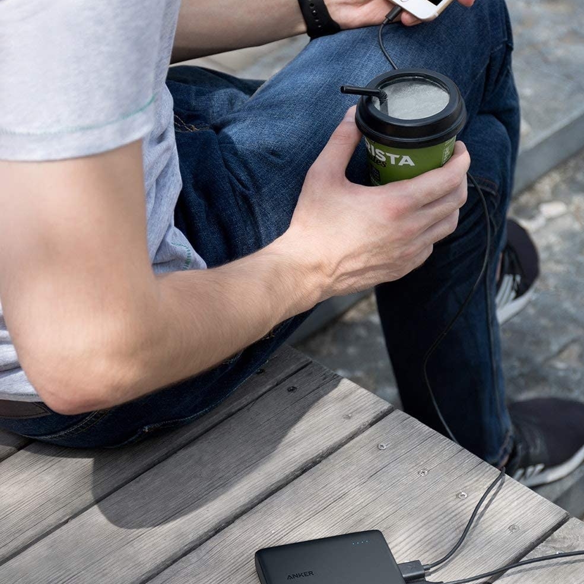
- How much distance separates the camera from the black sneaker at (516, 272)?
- 1.9 metres.
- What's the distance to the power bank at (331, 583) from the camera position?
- 1.2 metres.
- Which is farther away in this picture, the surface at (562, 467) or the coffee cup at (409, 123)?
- The surface at (562, 467).
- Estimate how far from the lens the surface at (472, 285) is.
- 1.5 metres.
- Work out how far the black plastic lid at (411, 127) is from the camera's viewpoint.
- 1.2 metres.
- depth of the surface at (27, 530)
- 1.3 metres.
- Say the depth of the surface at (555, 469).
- 1.7 metres.
